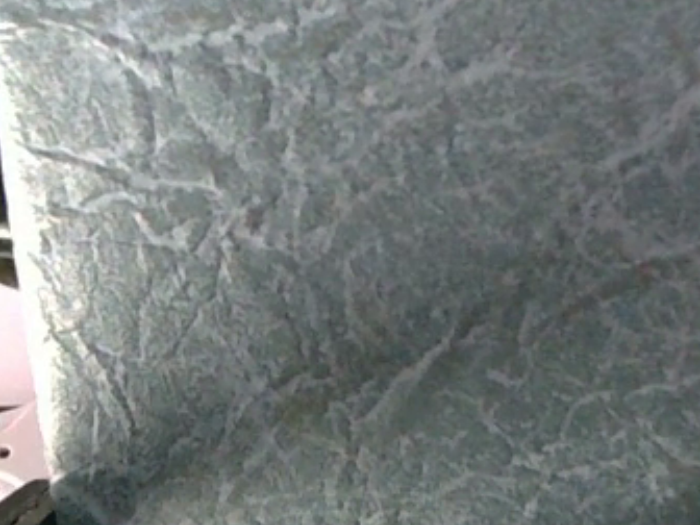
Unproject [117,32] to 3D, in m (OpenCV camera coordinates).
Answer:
(-0.018, -0.018, 0.063)

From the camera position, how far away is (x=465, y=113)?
0.063 metres

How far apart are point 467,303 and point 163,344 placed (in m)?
0.027

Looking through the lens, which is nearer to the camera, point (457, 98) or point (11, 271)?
point (457, 98)

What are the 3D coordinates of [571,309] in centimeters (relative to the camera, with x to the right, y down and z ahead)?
(1.9, 0.4, 6.8)

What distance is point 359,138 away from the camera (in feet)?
0.212

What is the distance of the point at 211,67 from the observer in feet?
0.207

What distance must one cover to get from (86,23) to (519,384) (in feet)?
0.153

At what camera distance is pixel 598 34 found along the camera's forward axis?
6.0 cm

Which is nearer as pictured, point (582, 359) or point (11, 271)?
point (582, 359)

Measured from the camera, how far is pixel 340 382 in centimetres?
7.3

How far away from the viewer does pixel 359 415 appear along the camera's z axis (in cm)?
7.4

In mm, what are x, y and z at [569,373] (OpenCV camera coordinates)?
(19, 10, 71)

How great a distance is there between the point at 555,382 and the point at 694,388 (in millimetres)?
12

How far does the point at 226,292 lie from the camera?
0.071 m

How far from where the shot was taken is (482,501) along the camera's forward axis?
7.6 centimetres

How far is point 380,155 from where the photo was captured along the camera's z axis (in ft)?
0.213

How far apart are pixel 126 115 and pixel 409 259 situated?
2.6cm

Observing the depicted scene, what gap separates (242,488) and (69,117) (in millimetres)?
38

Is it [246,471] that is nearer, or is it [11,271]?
[246,471]

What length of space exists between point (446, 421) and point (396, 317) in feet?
0.037
